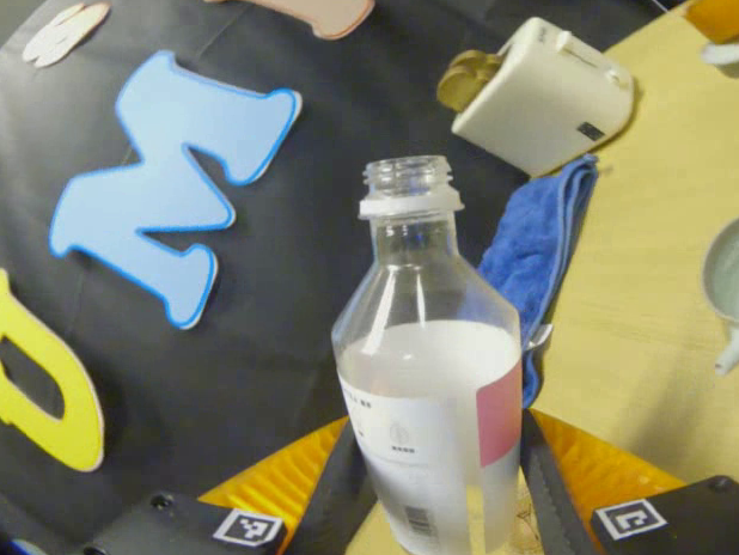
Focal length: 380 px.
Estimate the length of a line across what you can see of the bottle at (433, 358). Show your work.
Actual span ≈ 5.2 cm
Opposite edges: (337, 366), (521, 351)
Apparent span = √((521 − 337)² + (366 − 351)²) = 185 px
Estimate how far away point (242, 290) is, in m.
0.427
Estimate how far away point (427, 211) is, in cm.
10.2
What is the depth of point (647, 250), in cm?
30.1
